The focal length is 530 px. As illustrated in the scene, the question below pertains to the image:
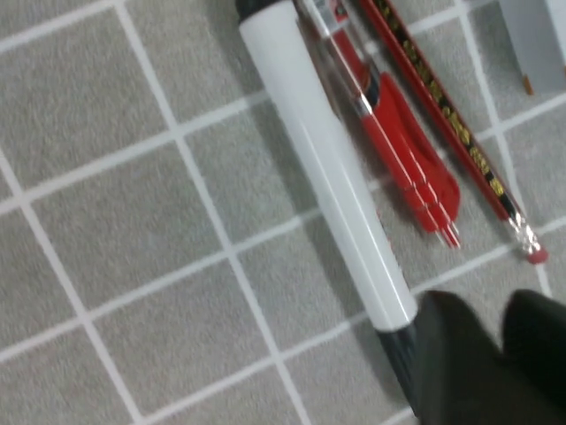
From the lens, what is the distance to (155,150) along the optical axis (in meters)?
0.160

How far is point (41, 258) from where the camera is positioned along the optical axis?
16.0cm

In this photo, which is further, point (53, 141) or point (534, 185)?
point (534, 185)

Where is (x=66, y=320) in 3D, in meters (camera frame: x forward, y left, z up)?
(0.163, 0.064, -0.031)

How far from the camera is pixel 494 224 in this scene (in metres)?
0.182

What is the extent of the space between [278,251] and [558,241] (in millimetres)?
98

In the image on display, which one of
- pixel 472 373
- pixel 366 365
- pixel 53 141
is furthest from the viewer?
pixel 366 365

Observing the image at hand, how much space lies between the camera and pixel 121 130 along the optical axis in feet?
0.519

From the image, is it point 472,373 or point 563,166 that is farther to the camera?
point 563,166

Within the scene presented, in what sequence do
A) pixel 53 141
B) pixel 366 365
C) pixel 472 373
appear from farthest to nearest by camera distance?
pixel 366 365
pixel 53 141
pixel 472 373

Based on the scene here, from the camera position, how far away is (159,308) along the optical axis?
0.168 m

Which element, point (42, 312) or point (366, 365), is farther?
point (366, 365)

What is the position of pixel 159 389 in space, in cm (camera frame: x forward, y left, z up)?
(17.1, 3.7, -5.4)

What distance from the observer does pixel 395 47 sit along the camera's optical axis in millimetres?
162

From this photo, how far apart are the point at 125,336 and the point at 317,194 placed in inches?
2.91

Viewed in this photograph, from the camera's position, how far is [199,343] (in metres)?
0.171

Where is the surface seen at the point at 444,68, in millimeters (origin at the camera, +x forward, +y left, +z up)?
(171, -53, 48)

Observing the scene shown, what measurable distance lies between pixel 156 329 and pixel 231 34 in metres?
0.093

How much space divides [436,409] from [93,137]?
131mm

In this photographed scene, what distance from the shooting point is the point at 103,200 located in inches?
6.30

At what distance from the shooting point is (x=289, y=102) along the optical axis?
6.01 inches

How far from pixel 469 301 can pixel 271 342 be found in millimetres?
69

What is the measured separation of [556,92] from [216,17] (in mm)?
113
